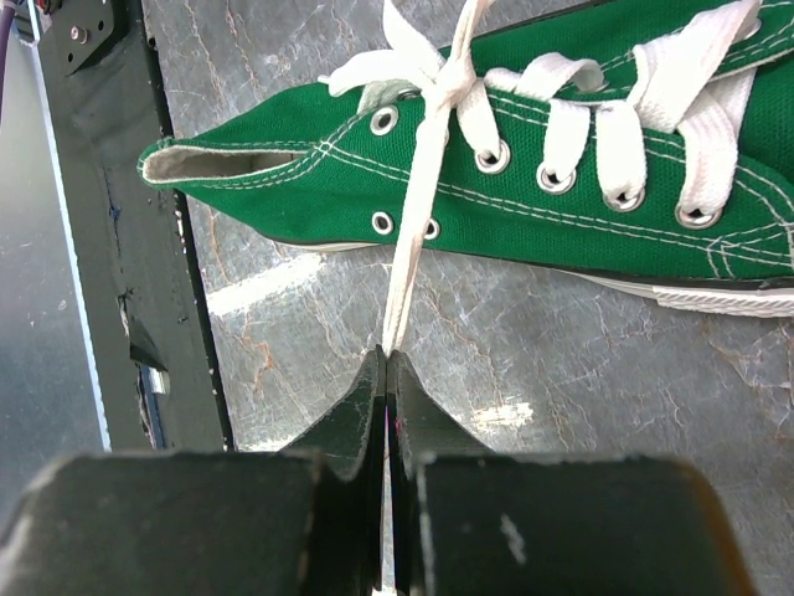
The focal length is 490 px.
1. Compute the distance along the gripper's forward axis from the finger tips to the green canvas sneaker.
2.1 cm.
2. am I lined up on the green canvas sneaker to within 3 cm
No.
